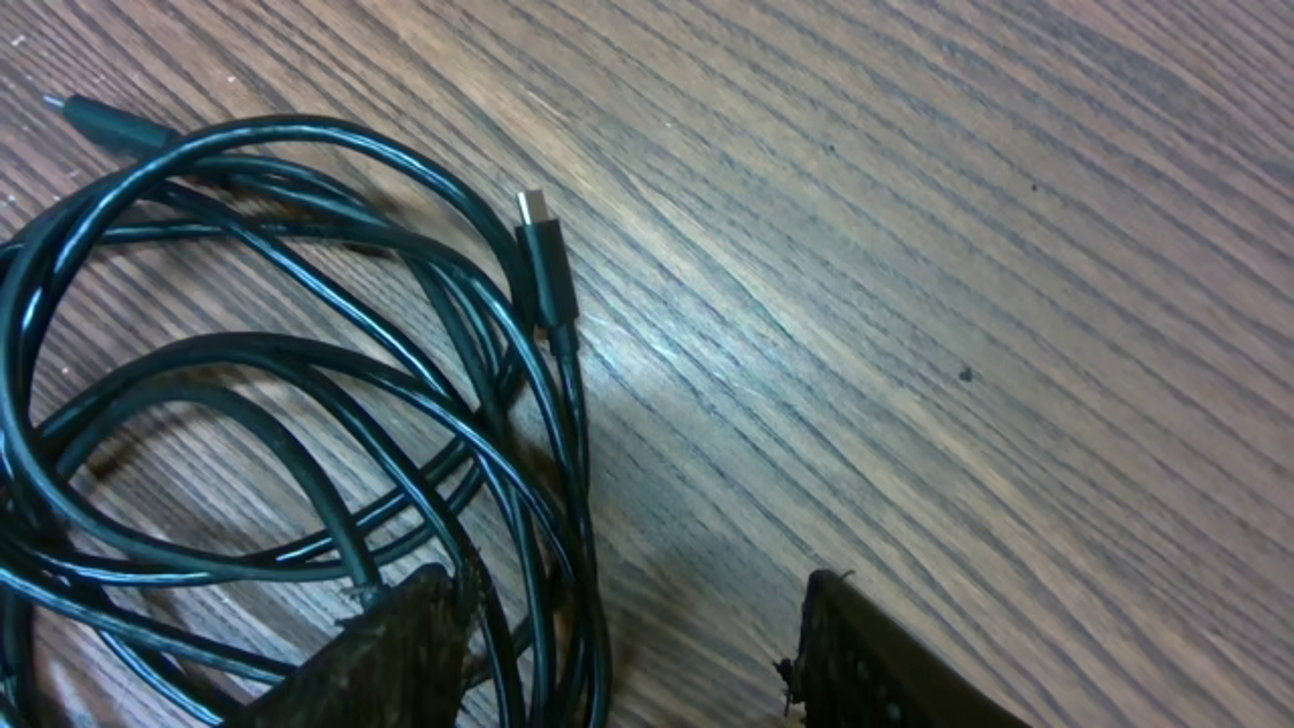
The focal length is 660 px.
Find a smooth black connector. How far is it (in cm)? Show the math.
Location: (540, 239)
Edges: (528, 191), (568, 352)
Span in pixels = sqrt((568 - 528)**2 + (352 - 191)**2) = 166 px
Physical span ~ 4.1 cm
Distance from the camera = focal length * physical span / span in pixels = 660 * 4.1 / 166 = 16.3 cm
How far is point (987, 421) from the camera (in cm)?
16.0
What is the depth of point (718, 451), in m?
0.154
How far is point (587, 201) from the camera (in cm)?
15.9
